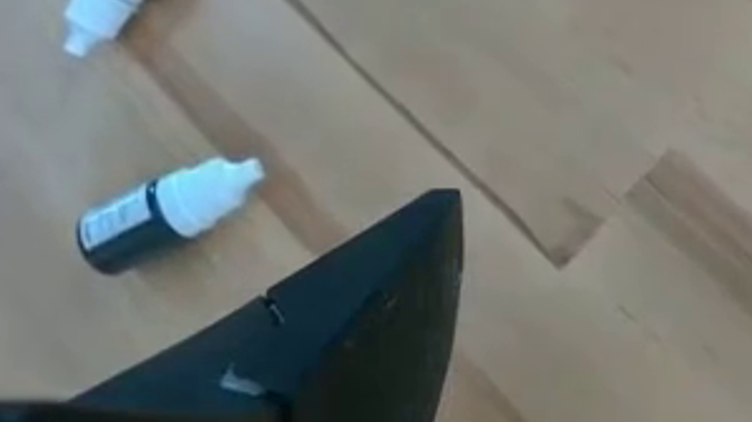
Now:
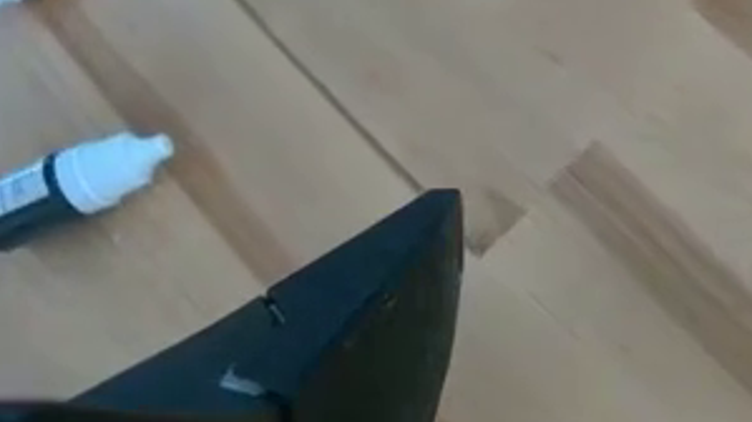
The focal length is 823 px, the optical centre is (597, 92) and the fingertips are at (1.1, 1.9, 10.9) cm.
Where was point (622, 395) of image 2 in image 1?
[707, 398]
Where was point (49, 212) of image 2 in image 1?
[151, 236]
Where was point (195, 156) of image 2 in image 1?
[283, 178]
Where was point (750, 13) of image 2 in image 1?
out of view
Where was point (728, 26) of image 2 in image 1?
out of view
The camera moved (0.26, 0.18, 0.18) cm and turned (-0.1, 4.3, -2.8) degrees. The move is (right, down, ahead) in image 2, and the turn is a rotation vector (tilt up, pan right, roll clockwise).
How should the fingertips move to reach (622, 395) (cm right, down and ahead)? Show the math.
In image 1: (707, 398)
Lens distortion: small
Corrected for the turn = (707, 398) rotated by (0.1, -4.3, 2.8) degrees = (630, 398)
Shift in x = 630 − 622 = 8 px, too small to triangulate
Depth by eye ≈ 20.0 cm
Right of the camera = (x − centre x) × depth ÷ focal length = (622 − 597) × 20.0 ÷ 823 = 0.6 cm
Down from the camera = (y − centre y) × depth ÷ focal length = (395 − 92) × 20.0 ÷ 823 = 7.4 cm
From the fingertips = (right, down, depth) − fingertips = (0.6, 7.4, 20.0) − (1.1, 1.9, 10.9) = (-0.5, 5.5, 9.1) cm
Is that point where the fingertips would close? no
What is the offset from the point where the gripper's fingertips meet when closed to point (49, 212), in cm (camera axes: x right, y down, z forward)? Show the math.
In image 1: (151, 236)
Lens distortion: small, but there's too little parallax to triangulate reliably
Depth by eye ≈ 20.3 cm
Right of the camera ≈ -13.7 cm
Down from the camera ≈ 3.0 cm
From the fingertips = (right, down, depth) − fingertips = (-13.7, 3.0, 20.3) − (1.1, 1.9, 10.9) = (-14.8, 1.1, 9.4) cm
Is that point where the fingertips would close? no
